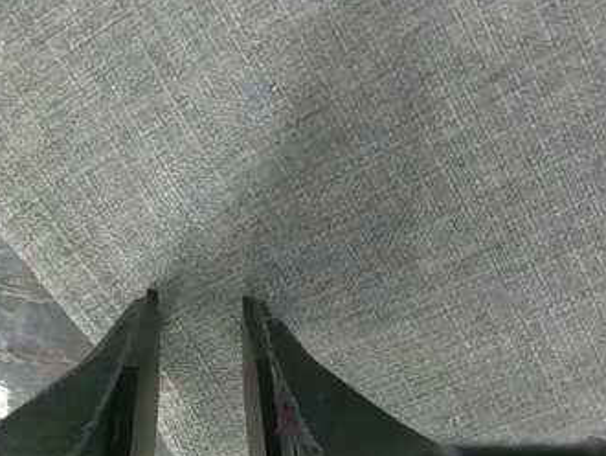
**What depth does the camera see the point at <226, 438> at, in cm?**
The camera is 17 centimeters from the point at <226, 438>.

**Need depth of the point at <246, 83> from the camera. Use cm.**
Maybe 13 centimeters.

**Compute the depth of the point at <599, 98> in camera coordinates. Use cm.**
It's about 14 centimeters away.

**Measure the point at <471, 374> to the point at <505, 394>, straight line. Use cm.**
I'd say 1 centimeter.

